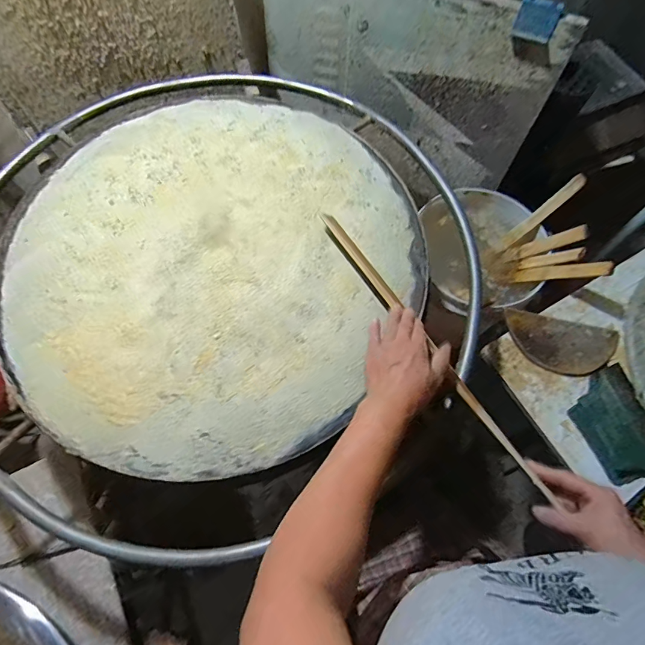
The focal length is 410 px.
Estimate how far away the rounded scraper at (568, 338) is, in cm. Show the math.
Endpoints: (504, 320), (618, 345)
Real span ≈ 20.9 cm
Span in pixels = √((618 - 504)² + (345 - 320)²) = 117 px
Depth = focal length · real span / span in pixels = 410 · 20.9 / 117 = 73.2 cm
